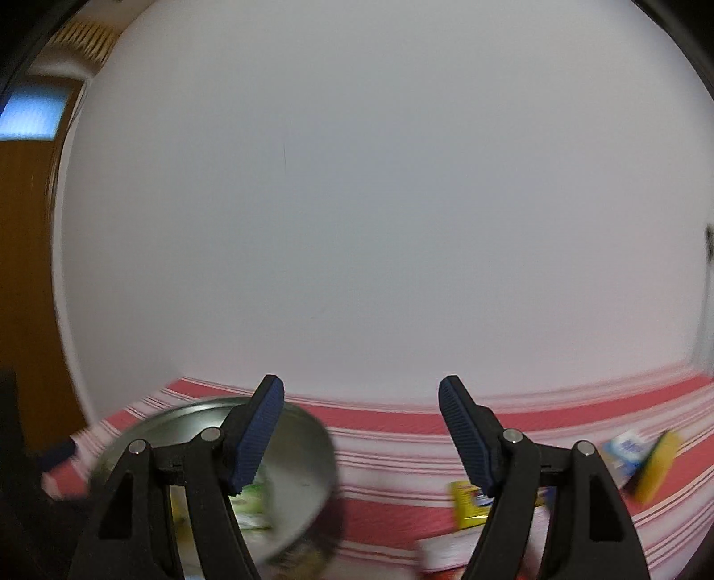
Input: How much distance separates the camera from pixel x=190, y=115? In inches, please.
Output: 15.4 inches
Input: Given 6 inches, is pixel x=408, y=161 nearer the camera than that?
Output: no
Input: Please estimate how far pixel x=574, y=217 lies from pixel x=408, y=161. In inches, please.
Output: 10.2 inches
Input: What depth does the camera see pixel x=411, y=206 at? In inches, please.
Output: 13.8 inches
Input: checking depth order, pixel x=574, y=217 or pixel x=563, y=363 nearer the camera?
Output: pixel x=574, y=217
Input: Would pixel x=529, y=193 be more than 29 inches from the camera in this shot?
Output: no
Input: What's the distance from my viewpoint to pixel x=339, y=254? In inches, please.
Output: 15.6 inches
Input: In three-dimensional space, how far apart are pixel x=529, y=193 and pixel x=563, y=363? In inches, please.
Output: 10.7 inches
